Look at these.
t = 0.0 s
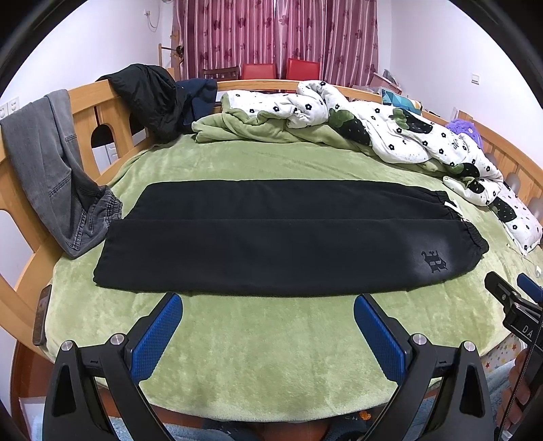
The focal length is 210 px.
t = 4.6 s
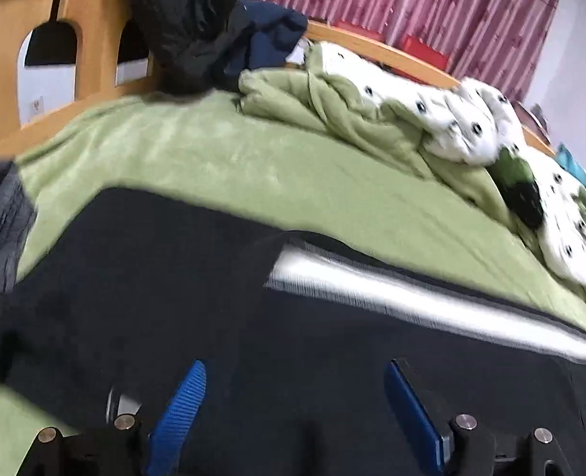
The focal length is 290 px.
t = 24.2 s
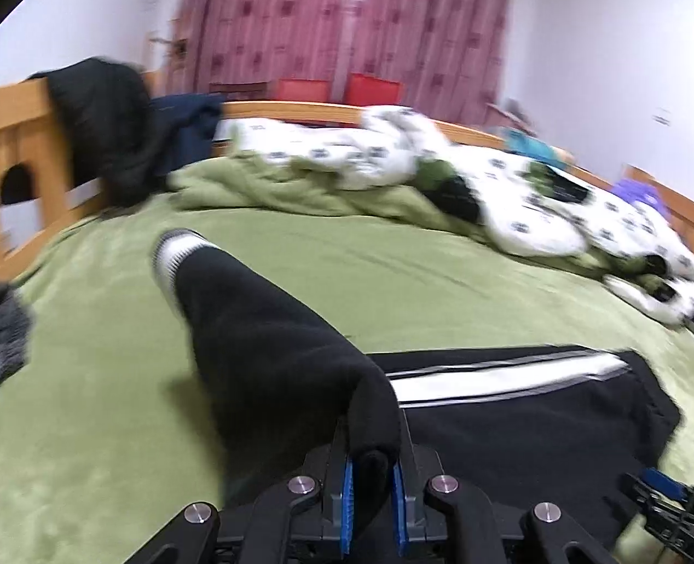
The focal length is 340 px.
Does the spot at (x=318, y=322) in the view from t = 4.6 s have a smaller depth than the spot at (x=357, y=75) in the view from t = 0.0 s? Yes.
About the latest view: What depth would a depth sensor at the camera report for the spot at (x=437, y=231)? 30.4 inches.
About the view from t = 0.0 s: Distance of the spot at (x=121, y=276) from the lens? 11.9 inches.
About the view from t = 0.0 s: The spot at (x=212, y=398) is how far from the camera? 7.6 inches.
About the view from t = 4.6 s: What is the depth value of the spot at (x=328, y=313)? 9.2 inches.
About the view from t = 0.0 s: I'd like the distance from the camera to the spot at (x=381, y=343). 2.9 inches.
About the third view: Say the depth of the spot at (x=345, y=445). 3.4 inches.
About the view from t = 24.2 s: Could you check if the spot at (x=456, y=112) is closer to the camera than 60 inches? No.
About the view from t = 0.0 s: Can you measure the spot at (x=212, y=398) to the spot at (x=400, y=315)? 11.9 inches.
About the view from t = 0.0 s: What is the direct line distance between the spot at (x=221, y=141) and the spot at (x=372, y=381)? 35.9 inches.
